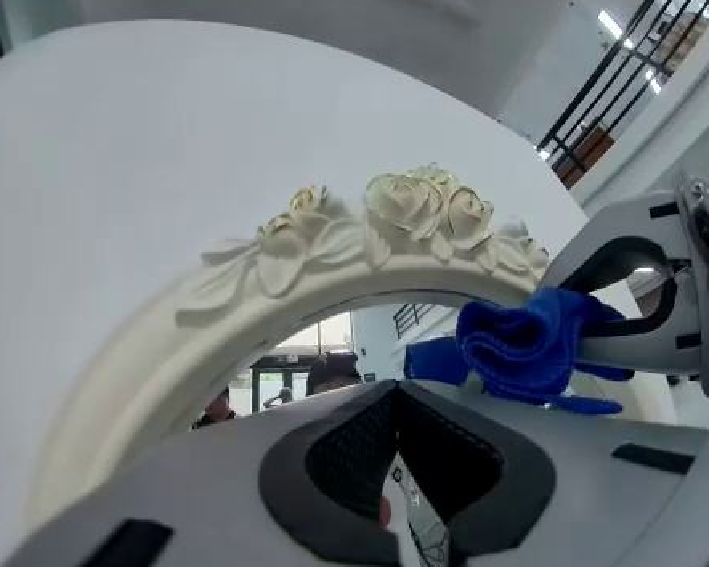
The camera sees the point at 583,155 at a depth of 1615 millimetres.
From the viewpoint of this photo, the blue cloth @ 530,346 is 97 millimetres away.
The camera is separated from the point at 287,269 by 127 millimetres.
Measured from the camera, the point at 337,244 is 137 millimetres away.
From the lens, the point at 236,283 is about 120 millimetres away.
